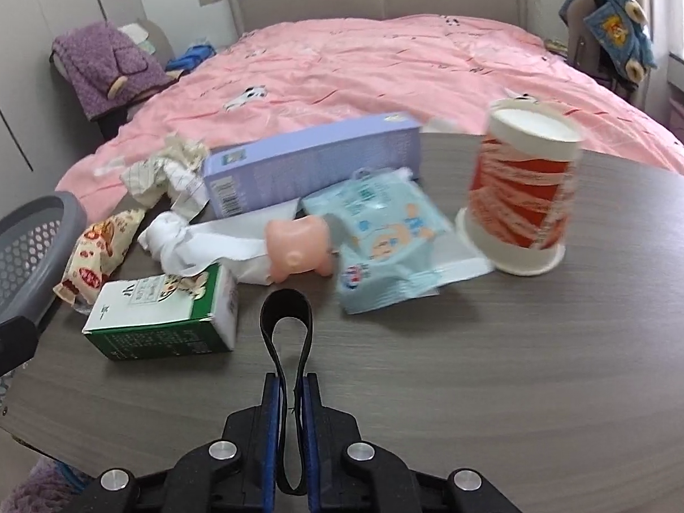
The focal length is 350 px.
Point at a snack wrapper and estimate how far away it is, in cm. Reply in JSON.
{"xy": [98, 256], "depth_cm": 19.8}
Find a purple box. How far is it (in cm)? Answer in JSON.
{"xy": [312, 160], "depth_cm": 20.9}
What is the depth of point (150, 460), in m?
0.14
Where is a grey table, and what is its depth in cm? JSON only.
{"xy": [516, 370], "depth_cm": 13.3}
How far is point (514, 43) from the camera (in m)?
0.94
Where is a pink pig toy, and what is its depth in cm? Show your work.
Pixel: (295, 245)
Opposite edges: (267, 252), (333, 244)
Apparent size = √((333 − 267)² + (252 − 244)²) = 66 px
Real size ≈ 3.2 cm
Distance from the camera = focal length × real size ÷ apparent size = 350 × 3.2 ÷ 66 = 17.0 cm
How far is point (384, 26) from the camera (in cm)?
125.3
